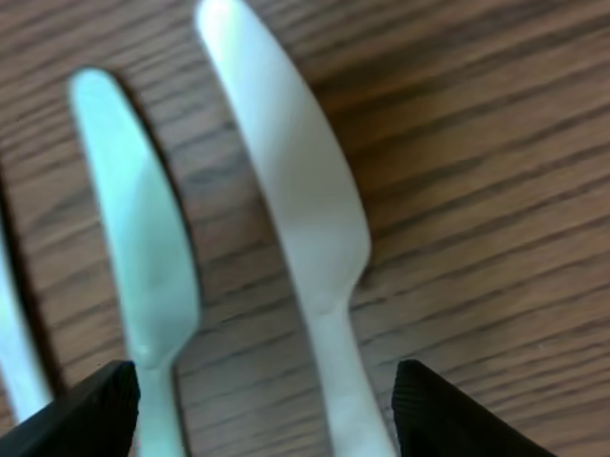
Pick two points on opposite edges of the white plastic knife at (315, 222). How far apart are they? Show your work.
True size ≈ 2.4 cm
Opposite edges: (278, 235), (363, 207)
Apparent size = √((363 − 278)² + (235 − 207)²) = 89 px
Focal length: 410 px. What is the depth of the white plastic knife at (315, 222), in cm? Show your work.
Distance from the camera = focal length × true size / apparent size = 410 × 2.4 / 89 = 11.1 cm
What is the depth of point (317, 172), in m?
0.107
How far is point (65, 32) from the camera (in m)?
0.099
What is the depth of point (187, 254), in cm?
11.4
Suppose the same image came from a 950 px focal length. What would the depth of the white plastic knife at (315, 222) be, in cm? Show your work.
Distance from the camera = focal length × true size / apparent size = 950 × 2.4 / 89 = 25.6 cm
